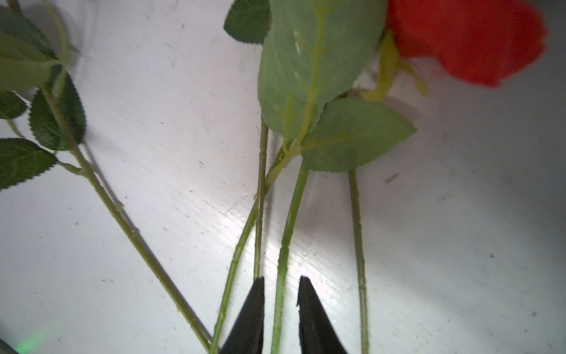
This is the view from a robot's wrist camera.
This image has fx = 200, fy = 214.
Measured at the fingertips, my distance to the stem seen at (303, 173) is 6 cm.
